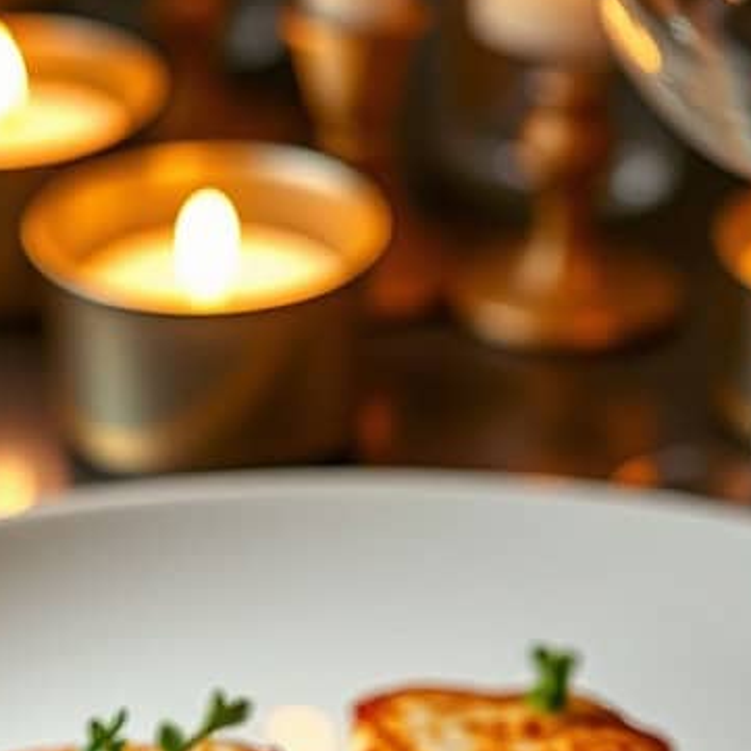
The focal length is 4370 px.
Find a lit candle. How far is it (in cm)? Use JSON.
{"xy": [209, 265], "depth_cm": 81.4}
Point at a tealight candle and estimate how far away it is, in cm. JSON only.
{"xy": [206, 302], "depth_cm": 80.0}
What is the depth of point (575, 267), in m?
0.87
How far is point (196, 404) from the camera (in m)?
0.79
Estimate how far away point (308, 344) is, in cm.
79.0
